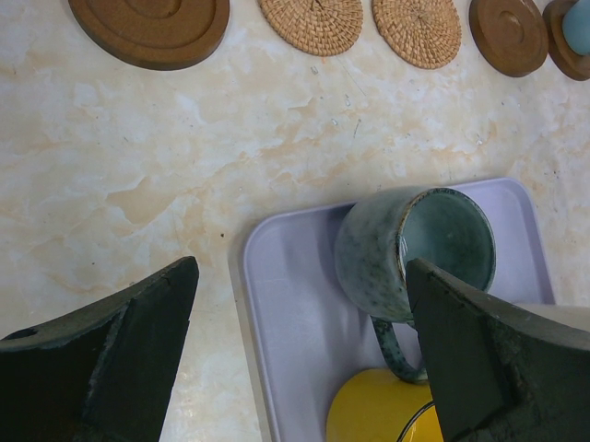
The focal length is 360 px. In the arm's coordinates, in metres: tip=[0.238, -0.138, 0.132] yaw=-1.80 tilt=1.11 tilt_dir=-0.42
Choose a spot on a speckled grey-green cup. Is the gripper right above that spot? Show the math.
Speckled grey-green cup: pixel (402, 225)
Spot straight below the gripper: (245, 279)
Offset right in the image: about 0.072 m
Offset up in the image: about 0.028 m
Image right, in the arm's axes = (cos(yaw), sin(yaw)) = (cos(-1.80), sin(-1.80)) = (-0.227, -0.974)
Image up, in the arm's axes = (-sin(yaw), cos(yaw)) = (0.974, -0.227)
Move = offset right * image right + offset up * image up = 0.072 * (-0.227, -0.974) + 0.028 * (0.974, -0.227) = (0.011, -0.076) m
Target = tip + move = (0.238, -0.138) + (0.011, -0.076) = (0.249, -0.214) m
Distance to move = sqrt(0.011^2 + (-0.076)^2) = 0.077 m
Lined up (within 0.02 m)? 0.077 >= 0.02, so no
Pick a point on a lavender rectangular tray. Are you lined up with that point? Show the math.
Lavender rectangular tray: pixel (316, 341)
Spot straight below the gripper: (245, 279)
Offset right in the image: about 0.057 m
Offset up in the image: about -0.044 m
Image right, in the arm's axes = (cos(yaw), sin(yaw)) = (cos(-1.80), sin(-1.80)) = (-0.227, -0.974)
Image up, in the arm's axes = (-sin(yaw), cos(yaw)) = (0.974, -0.227)
Move = offset right * image right + offset up * image up = 0.057 * (-0.227, -0.974) + (-0.044) * (0.974, -0.227) = (-0.056, -0.046) m
Target = tip + move = (0.238, -0.138) + (-0.056, -0.046) = (0.182, -0.184) m
Distance to move = sqrt((-0.056)^2 + (-0.046)^2) = 0.072 m
Lined up (within 0.02 m)? 0.072 >= 0.02, so no
